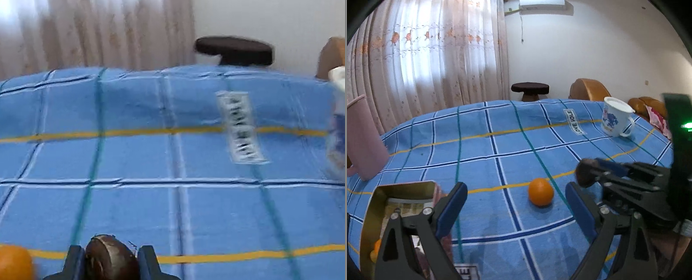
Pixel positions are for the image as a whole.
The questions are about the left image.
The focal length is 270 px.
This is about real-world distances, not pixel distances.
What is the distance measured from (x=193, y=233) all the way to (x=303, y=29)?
2.342 m

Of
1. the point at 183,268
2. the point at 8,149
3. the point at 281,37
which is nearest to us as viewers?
the point at 183,268

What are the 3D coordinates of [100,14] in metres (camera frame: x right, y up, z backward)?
(-0.379, 0.754, -1.417)

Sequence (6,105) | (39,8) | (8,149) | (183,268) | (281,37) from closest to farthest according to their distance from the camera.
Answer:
(183,268) < (8,149) < (6,105) < (39,8) < (281,37)

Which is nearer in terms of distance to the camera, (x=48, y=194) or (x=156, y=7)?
(x=48, y=194)

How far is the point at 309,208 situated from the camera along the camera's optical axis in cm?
20.4

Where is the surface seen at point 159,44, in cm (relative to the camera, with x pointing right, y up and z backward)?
(-6.9, 74.3, -198.7)

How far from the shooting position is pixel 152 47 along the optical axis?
1952 mm

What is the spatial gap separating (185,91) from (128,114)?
2.73 inches

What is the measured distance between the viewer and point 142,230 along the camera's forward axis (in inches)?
7.15

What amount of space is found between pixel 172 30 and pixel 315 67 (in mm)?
1254

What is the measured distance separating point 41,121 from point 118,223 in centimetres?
18.7

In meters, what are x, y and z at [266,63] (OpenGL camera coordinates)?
(0.700, 0.563, -1.821)

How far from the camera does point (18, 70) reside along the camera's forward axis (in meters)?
1.089

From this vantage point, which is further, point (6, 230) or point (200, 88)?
point (200, 88)

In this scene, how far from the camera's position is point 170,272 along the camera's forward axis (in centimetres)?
15.1

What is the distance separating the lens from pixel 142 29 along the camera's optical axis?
1.839 meters

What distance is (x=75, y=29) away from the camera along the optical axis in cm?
124.9

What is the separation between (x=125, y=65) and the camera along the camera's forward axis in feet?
5.645

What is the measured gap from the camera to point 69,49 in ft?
4.163

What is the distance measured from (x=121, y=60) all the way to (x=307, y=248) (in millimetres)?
1679

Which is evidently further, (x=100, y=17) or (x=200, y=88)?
(x=100, y=17)

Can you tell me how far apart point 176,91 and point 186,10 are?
2178 millimetres
